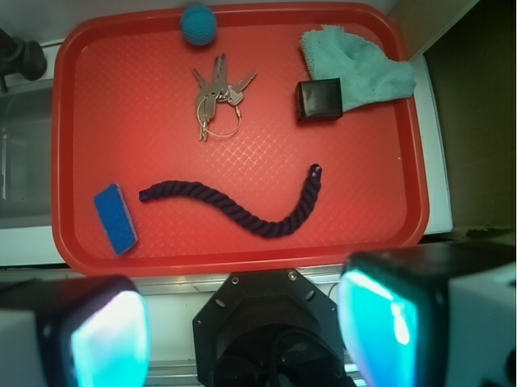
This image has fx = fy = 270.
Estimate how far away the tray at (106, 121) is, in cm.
29.7
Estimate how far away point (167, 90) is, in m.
0.29
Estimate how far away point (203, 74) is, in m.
0.30
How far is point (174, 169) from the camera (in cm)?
28.8
